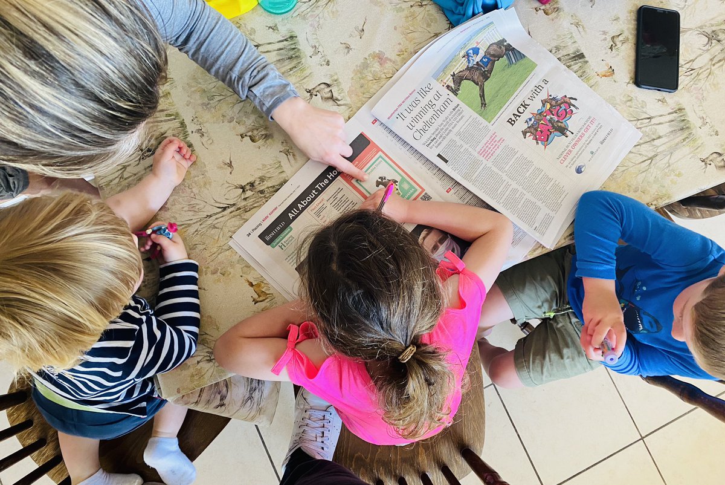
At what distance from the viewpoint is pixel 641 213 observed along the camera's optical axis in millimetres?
740

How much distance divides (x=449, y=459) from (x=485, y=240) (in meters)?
0.46

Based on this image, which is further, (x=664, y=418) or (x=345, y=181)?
(x=664, y=418)

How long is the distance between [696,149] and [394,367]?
66 centimetres

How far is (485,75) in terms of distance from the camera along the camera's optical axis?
76 cm

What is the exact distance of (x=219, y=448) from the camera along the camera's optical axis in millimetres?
1248

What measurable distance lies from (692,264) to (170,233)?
0.87 meters

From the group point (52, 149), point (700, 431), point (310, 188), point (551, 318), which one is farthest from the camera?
point (700, 431)

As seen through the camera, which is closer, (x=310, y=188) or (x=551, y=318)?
(x=310, y=188)

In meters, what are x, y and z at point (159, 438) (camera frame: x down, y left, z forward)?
(0.37, 0.38, 0.83)

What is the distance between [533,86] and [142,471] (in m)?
1.02

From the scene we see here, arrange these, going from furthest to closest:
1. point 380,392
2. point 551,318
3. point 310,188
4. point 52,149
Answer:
point 551,318, point 310,188, point 380,392, point 52,149

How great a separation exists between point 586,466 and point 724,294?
35.7 inches

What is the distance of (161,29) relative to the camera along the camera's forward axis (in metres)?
0.63

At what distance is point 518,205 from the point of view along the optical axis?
73 centimetres

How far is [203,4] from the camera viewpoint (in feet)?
2.18

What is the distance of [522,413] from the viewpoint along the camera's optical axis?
133cm

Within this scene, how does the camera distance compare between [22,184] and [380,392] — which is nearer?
[380,392]

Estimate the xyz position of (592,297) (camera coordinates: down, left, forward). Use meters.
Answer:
(0.10, -0.41, 0.78)

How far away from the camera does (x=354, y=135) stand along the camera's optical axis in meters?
0.73

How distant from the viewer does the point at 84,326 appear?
562mm

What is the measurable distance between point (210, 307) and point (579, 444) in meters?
1.22

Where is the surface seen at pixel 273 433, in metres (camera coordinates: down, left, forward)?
(0.55, 0.26, 1.26)
